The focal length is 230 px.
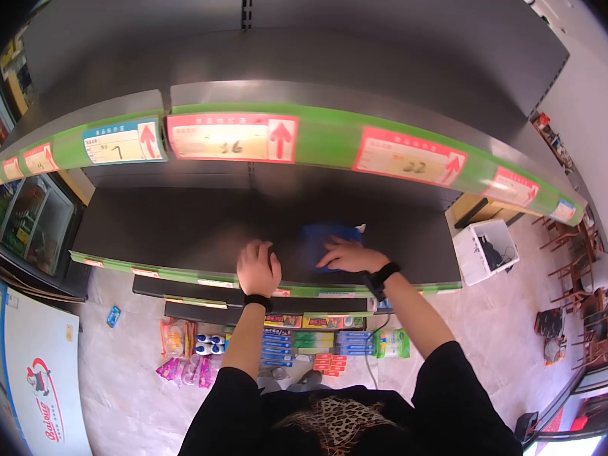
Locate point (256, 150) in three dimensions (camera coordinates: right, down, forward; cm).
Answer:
(-3.3, -5.3, 15.2)

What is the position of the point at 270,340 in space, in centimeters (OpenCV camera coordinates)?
(-19.7, 63.7, 121.5)

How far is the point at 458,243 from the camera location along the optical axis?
1551 millimetres

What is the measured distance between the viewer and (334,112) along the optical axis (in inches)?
5.12

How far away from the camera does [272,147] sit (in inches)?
5.88

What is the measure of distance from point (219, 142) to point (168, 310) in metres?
1.327

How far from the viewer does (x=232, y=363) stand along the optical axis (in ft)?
0.947

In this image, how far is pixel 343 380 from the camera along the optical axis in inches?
45.02

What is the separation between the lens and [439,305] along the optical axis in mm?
1443

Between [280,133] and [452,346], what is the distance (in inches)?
15.24

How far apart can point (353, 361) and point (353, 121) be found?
1.415 meters

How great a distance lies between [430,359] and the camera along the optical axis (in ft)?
0.969

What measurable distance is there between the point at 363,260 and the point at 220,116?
1.230 feet

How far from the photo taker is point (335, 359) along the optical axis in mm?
1174

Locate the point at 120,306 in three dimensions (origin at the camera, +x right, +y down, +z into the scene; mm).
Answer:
(-1266, 525, 1172)

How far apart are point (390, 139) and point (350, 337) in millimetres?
1230

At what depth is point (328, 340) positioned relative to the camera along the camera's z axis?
1216mm
